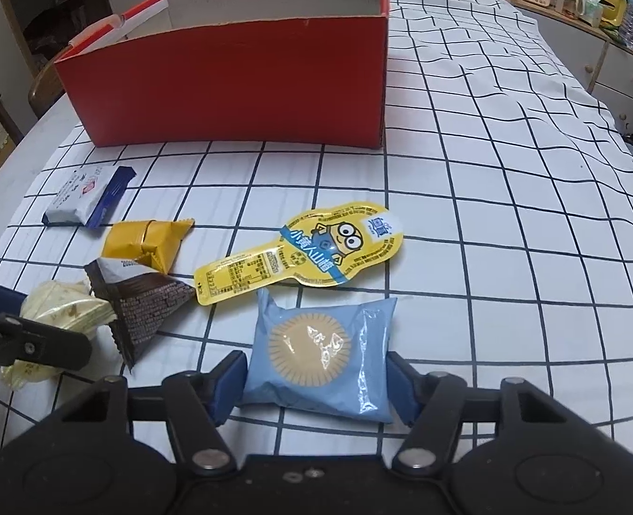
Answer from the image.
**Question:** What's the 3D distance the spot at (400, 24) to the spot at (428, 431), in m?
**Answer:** 0.546

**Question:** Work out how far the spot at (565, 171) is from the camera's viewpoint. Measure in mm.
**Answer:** 238

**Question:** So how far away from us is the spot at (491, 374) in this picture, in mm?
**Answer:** 157

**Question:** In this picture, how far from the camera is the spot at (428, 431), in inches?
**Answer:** 2.5

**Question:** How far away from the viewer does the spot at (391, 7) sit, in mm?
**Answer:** 485

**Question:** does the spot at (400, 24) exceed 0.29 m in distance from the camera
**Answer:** Yes.

